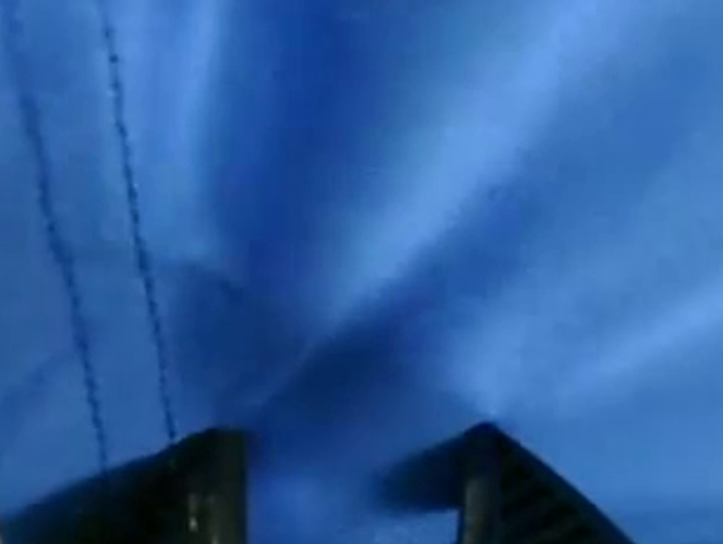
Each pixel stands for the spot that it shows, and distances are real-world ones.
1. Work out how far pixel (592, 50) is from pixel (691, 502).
About 6 centimetres, straight-line.
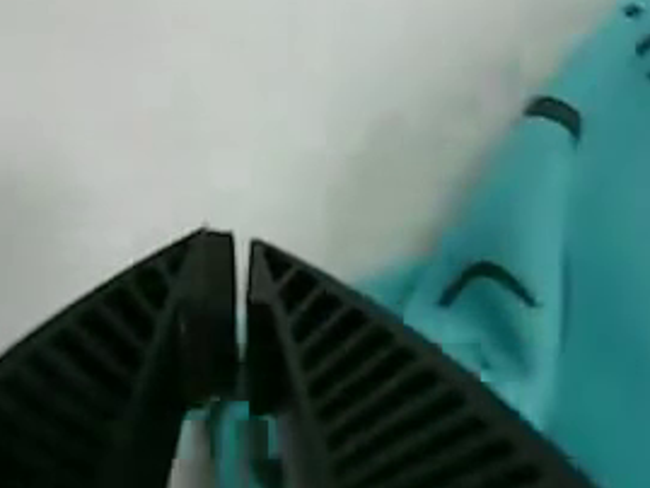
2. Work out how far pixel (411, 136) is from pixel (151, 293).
About 6 centimetres, straight-line.
